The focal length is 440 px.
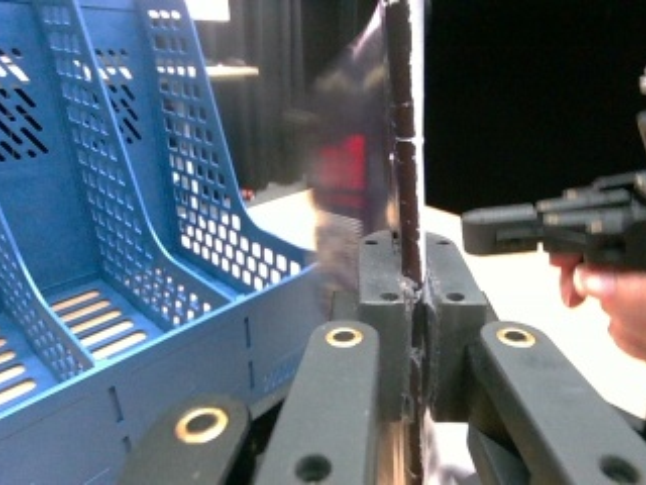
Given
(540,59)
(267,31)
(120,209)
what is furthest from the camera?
(267,31)

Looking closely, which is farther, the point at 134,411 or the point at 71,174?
the point at 71,174

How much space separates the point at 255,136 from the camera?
8.418ft

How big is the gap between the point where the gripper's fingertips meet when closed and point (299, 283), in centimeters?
19.9

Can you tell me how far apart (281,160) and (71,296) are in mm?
2364

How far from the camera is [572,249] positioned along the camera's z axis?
20.9 centimetres

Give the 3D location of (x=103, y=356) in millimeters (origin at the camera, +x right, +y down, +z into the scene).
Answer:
(-175, 92, 367)

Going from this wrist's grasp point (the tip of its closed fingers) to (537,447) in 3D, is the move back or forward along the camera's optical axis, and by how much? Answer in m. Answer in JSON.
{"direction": "back", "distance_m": 0.061}

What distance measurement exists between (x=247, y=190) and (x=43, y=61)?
90.07 inches

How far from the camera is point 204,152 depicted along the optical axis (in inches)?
16.82

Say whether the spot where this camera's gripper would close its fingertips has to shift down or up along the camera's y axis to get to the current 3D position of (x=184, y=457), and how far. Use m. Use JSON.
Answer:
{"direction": "down", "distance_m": 0.017}

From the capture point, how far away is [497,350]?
0.222ft

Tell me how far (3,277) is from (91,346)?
0.280ft

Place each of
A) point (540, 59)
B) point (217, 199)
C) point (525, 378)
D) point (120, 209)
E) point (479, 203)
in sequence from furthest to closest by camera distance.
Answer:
point (479, 203)
point (540, 59)
point (217, 199)
point (120, 209)
point (525, 378)

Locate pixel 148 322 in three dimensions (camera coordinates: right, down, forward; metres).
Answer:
(-0.156, 0.072, 0.407)

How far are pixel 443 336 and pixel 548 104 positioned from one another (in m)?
1.32

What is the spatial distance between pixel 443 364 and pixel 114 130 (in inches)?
12.66

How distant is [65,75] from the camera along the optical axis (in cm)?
36.4

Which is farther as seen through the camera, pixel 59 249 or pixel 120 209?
pixel 59 249

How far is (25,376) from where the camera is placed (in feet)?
1.13

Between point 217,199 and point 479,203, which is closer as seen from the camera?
point 217,199

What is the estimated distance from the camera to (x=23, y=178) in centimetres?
39.5

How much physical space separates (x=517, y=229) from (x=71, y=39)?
341 millimetres

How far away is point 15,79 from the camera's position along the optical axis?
369 millimetres

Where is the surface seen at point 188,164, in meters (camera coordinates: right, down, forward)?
(-0.131, -0.077, 0.443)

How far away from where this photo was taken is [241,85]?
2.41m

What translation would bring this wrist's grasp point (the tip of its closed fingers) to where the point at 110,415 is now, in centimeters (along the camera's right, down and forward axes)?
(-12.7, 8.0, 11.9)
